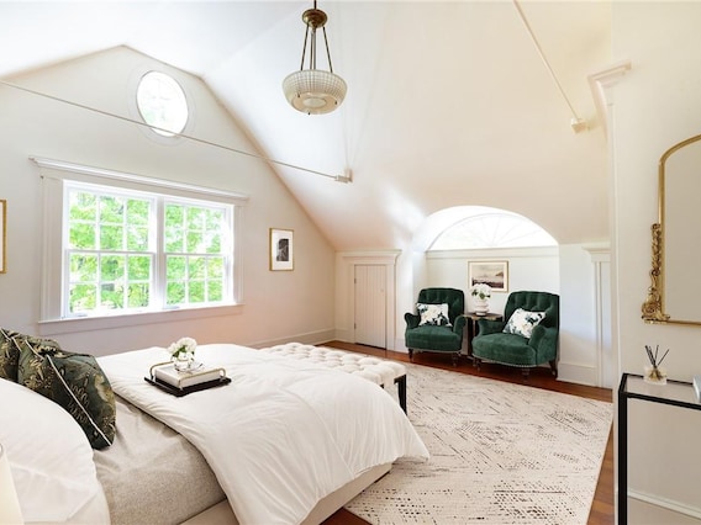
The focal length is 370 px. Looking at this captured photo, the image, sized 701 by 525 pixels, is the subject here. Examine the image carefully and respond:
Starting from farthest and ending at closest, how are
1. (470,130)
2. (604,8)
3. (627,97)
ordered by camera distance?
(470,130)
(604,8)
(627,97)

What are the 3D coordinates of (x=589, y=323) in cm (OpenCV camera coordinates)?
(262, 67, 423)

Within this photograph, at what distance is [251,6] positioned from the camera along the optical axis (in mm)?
3369

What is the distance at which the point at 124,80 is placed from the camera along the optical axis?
3994 mm

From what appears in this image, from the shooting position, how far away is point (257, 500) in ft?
4.61

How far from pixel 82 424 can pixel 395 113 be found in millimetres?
3696

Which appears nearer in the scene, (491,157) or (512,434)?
(512,434)

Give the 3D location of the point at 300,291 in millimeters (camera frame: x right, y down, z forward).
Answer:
(-820, 469, 6016)

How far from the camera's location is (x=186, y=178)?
4558mm

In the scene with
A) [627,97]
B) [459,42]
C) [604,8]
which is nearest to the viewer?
[627,97]

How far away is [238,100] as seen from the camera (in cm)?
473

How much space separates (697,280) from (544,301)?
118 inches

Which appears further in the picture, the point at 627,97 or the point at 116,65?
the point at 116,65

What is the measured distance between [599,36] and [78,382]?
12.4ft

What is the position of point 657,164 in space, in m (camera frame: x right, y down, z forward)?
(1.45, -0.47, 1.84)

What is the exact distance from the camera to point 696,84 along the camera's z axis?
69.1 inches

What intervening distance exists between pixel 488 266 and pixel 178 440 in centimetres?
480

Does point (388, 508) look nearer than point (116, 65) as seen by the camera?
Yes

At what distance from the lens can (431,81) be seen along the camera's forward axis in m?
3.54

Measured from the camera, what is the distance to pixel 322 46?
12.3 feet

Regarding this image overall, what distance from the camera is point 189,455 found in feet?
4.69

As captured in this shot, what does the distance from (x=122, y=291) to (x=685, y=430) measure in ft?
15.5

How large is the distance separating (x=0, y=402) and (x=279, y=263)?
4519mm
